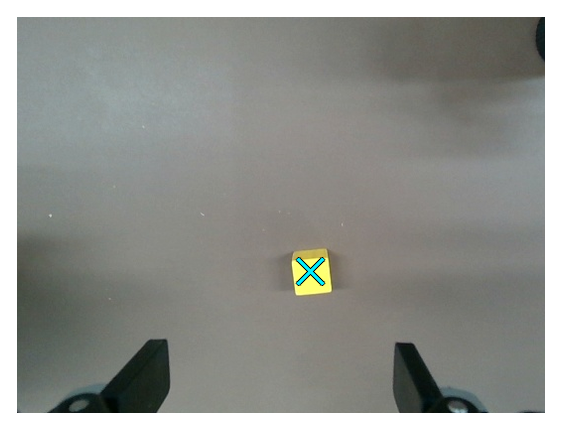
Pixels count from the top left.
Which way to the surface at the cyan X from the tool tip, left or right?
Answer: right
